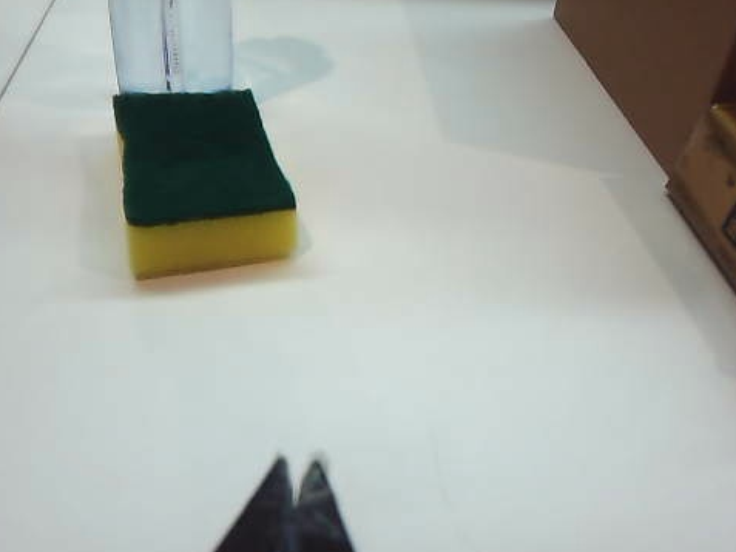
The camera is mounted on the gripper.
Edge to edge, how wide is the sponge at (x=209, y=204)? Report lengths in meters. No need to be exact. I'd put it at 0.07 m.
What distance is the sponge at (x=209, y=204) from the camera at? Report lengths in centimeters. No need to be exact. It's about 29 cm away.
